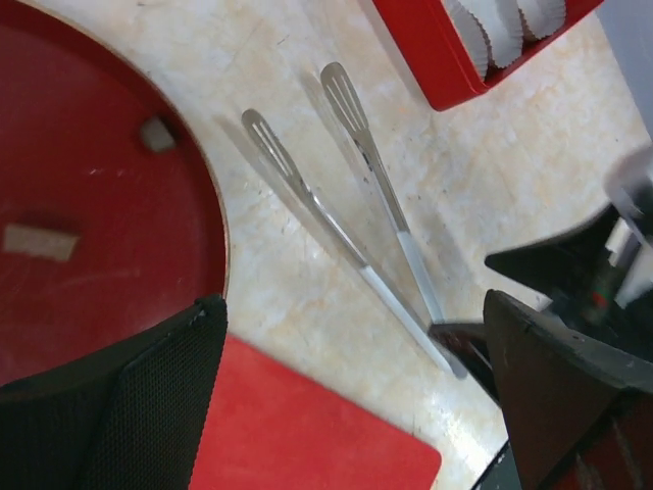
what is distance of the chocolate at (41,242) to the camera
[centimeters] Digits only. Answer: 26.5
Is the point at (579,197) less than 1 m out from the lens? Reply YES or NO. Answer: YES
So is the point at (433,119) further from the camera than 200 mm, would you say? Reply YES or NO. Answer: YES
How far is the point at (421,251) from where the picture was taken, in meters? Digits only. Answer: 0.399
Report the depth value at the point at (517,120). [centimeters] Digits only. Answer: 44.5
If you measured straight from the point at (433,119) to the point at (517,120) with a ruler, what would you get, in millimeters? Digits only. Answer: 109
